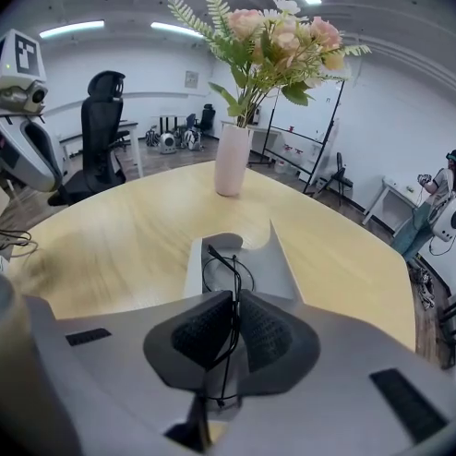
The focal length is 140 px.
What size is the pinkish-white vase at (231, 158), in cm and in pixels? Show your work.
True span ≈ 12.2 cm
Edge pixels: (224, 195), (238, 128)
Span in the image = √((238 - 224)² + (195 - 128)²) = 68 px
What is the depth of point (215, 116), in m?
3.88
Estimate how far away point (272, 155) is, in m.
3.00
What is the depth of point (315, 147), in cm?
224.1
